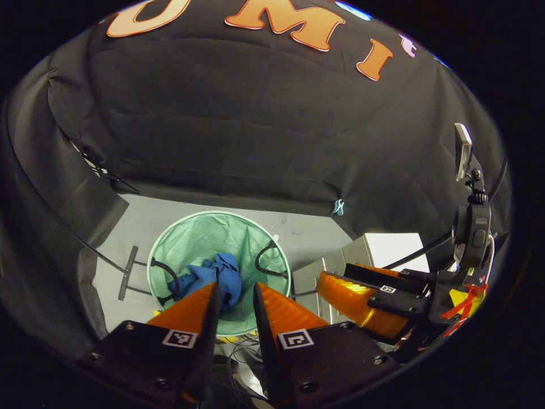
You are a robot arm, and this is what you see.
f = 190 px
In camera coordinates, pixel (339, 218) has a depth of 131.4 cm.
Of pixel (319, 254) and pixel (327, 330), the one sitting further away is pixel (319, 254).
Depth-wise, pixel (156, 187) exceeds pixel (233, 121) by 20.6 cm.
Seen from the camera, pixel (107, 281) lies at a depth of 47.4 cm.
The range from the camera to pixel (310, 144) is 76.2 cm.
